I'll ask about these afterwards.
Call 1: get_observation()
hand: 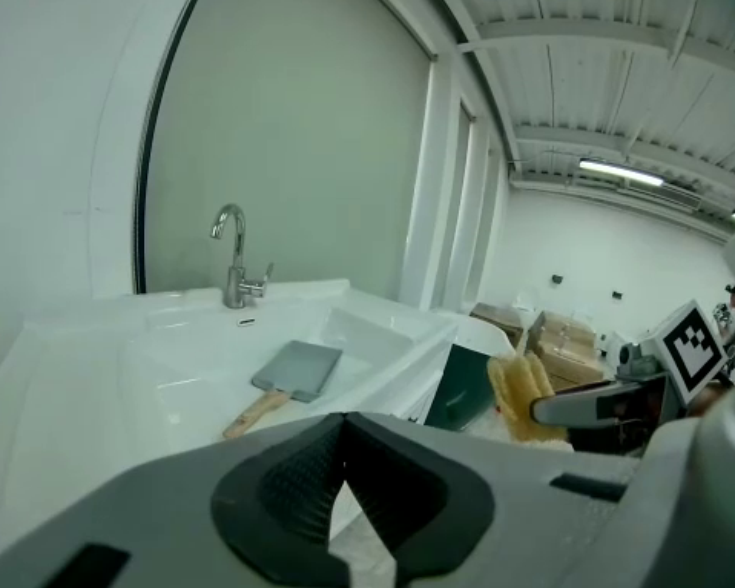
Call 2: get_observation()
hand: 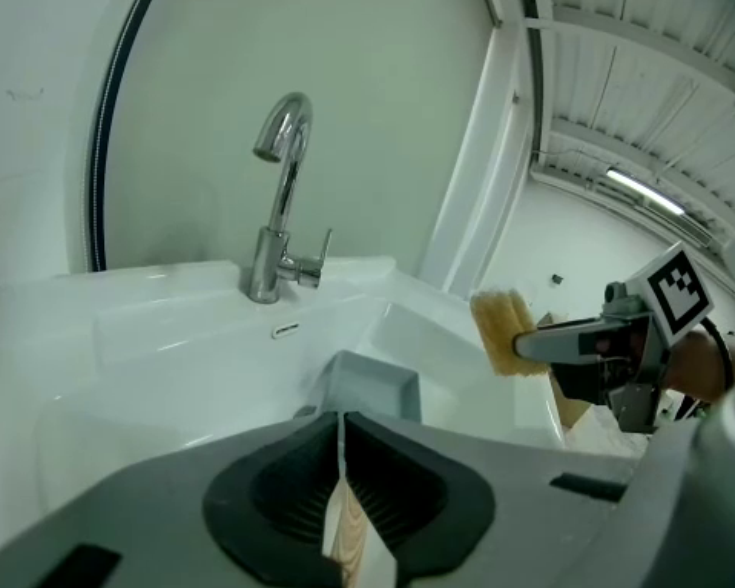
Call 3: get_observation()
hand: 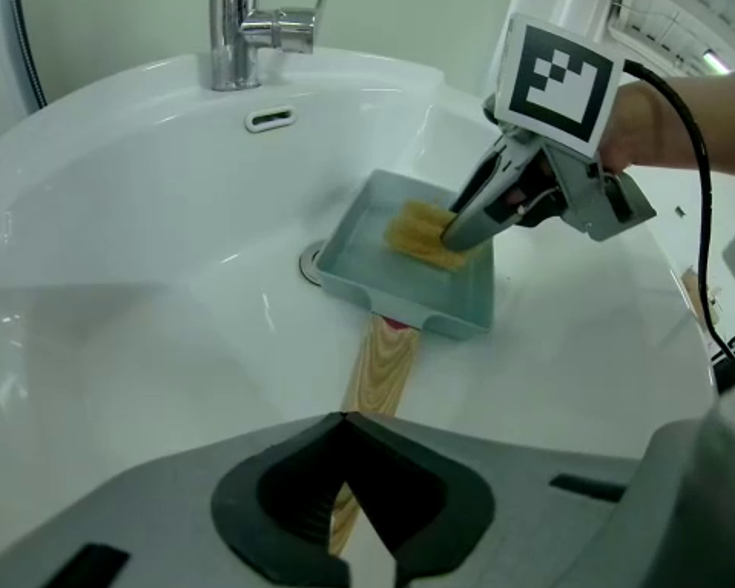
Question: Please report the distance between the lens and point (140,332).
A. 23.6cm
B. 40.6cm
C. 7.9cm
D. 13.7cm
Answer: D

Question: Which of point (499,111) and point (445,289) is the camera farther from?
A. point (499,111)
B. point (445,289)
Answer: B

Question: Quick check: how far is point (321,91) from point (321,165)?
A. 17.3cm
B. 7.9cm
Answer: B

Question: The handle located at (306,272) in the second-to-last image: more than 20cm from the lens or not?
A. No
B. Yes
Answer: B

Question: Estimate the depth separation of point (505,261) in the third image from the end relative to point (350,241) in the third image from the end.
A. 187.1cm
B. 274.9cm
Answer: B

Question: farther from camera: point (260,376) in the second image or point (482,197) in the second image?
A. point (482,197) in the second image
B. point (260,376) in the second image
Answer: A

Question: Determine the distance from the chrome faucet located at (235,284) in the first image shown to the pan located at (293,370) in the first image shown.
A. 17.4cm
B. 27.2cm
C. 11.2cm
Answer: B

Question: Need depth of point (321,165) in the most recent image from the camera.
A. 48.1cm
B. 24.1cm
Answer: B

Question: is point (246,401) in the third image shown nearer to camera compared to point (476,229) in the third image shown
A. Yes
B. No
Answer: A

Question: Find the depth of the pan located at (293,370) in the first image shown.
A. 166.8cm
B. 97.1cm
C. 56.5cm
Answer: C

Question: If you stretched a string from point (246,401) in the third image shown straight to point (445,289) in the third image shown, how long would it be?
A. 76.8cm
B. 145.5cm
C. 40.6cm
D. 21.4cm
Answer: D

